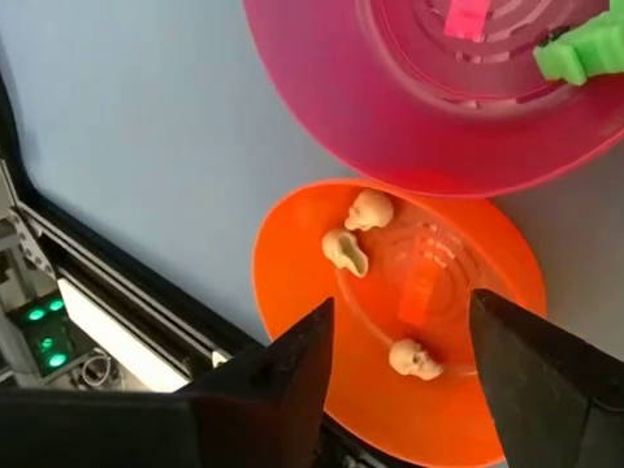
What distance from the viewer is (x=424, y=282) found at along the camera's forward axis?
0.584 ft

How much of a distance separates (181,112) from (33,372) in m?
3.83

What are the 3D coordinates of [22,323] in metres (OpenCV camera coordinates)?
(-2.051, 0.638, 3.188)

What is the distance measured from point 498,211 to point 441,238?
0.03 m

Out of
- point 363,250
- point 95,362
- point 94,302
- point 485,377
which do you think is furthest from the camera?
point 95,362

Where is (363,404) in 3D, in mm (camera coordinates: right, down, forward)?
(23, 77, 186)

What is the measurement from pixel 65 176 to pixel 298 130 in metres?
0.28

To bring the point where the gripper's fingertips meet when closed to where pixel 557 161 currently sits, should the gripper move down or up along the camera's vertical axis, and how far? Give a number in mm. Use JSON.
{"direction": "up", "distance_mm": 37}

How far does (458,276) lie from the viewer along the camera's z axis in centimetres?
16.6

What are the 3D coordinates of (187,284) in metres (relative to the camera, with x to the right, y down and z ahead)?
(-0.091, 0.037, 0.324)

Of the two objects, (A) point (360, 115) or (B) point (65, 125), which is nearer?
(A) point (360, 115)

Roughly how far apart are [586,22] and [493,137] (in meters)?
0.04

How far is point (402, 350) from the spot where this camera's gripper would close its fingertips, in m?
0.09

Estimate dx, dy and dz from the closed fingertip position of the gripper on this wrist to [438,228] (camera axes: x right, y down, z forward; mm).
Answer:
(29, -23, 55)

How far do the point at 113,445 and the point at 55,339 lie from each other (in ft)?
12.79

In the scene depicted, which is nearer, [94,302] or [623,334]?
[623,334]

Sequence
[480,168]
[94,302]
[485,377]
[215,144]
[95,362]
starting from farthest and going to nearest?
[95,362] > [94,302] > [215,144] > [480,168] > [485,377]

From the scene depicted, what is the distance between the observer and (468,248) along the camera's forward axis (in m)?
0.16

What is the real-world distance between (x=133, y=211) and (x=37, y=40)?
0.13 m

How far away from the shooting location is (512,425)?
3.09 inches

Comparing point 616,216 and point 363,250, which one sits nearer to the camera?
point 616,216

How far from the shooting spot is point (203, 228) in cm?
27.9

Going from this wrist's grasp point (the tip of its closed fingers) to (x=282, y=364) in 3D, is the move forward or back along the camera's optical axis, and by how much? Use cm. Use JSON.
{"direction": "back", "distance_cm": 3.9}

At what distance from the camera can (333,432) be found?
0.24 metres

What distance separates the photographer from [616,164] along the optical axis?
0.12m

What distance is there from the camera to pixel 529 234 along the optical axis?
0.465ft

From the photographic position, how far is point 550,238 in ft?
0.45
